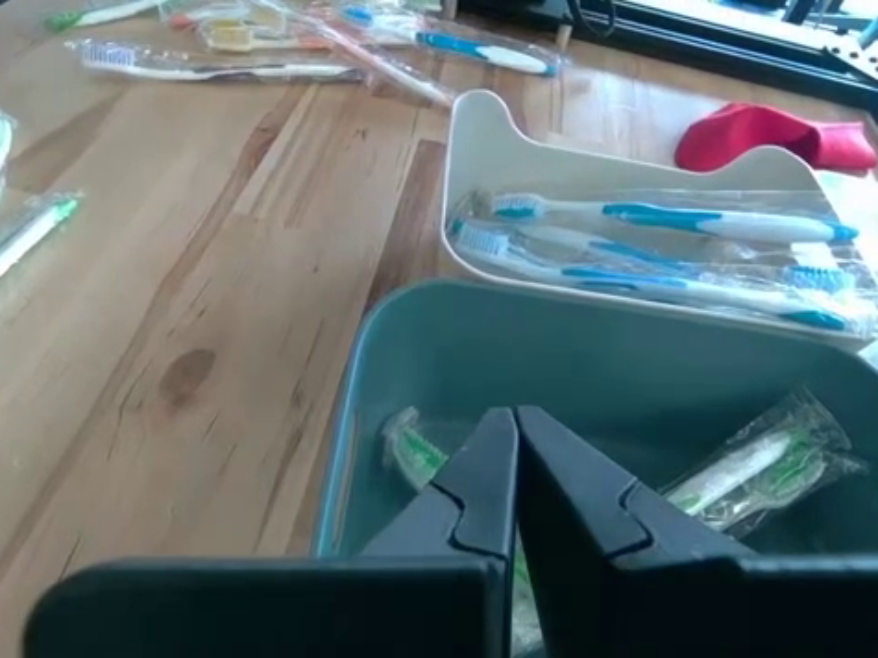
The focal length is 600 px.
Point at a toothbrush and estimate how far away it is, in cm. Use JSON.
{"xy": [751, 226], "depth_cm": 28.7}
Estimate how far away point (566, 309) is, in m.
0.224
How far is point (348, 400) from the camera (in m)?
0.178
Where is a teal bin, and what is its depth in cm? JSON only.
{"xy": [657, 381], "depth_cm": 24.5}
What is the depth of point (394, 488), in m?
0.239
